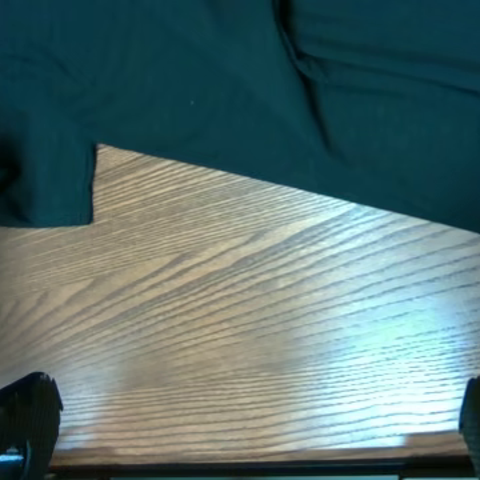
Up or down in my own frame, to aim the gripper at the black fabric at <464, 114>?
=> up
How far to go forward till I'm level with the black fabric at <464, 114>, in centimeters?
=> 20.8 centimeters
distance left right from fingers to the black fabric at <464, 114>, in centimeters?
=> 12.7 centimeters right
